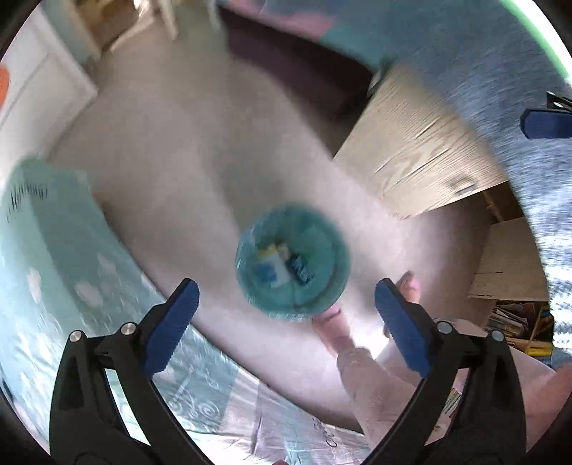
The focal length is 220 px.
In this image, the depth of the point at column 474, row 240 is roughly 62 centimetres.
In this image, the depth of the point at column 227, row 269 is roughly 53 centimetres.
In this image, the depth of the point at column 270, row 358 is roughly 50 centimetres.
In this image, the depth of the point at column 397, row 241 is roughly 58 centimetres.
